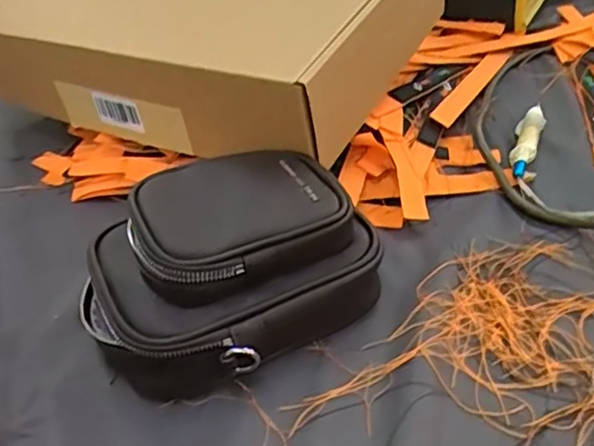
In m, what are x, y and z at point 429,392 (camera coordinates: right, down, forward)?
(0.076, 0.097, 0.355)

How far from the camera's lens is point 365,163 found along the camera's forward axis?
0.499 meters

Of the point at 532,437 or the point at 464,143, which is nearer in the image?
the point at 532,437

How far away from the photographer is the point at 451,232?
46.1 centimetres

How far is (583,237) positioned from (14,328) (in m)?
0.401

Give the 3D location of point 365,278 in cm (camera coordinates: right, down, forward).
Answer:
(4.3, 3.4, 38.8)

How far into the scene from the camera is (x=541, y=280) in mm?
423

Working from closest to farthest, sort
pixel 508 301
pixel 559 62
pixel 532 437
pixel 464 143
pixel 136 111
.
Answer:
1. pixel 532 437
2. pixel 508 301
3. pixel 136 111
4. pixel 464 143
5. pixel 559 62

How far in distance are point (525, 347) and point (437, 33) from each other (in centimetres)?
39.7

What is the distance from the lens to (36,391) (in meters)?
0.374

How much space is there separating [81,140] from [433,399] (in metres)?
0.395

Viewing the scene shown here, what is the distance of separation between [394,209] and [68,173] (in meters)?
0.282

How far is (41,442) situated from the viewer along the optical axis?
35.5cm

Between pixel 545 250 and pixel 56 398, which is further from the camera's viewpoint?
pixel 545 250

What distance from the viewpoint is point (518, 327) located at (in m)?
0.395

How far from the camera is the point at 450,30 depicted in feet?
2.186

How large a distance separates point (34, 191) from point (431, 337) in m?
0.360

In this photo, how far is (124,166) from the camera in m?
0.514

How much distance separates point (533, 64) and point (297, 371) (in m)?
0.449

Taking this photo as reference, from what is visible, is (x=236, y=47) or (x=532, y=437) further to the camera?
(x=236, y=47)

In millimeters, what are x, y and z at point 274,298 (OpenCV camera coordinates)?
(-13, 44, 362)

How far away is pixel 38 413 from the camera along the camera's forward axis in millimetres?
364

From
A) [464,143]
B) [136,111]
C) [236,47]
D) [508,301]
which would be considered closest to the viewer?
[508,301]
